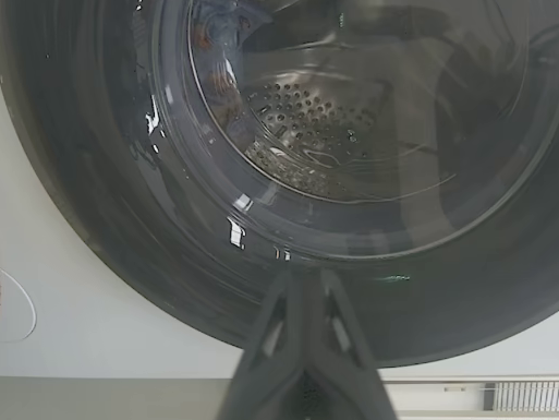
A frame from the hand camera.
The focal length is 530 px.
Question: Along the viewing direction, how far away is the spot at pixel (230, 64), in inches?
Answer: 16.3in or so.

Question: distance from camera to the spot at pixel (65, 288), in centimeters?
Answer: It's roughly 51.8cm from the lens.

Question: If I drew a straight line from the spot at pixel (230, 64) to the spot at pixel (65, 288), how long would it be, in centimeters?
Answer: My estimate is 26.9cm.

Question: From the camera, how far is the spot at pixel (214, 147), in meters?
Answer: The depth is 0.446m.

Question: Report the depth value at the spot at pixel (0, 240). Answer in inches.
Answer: Roughly 19.7in.

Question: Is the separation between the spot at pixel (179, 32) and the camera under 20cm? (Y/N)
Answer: N

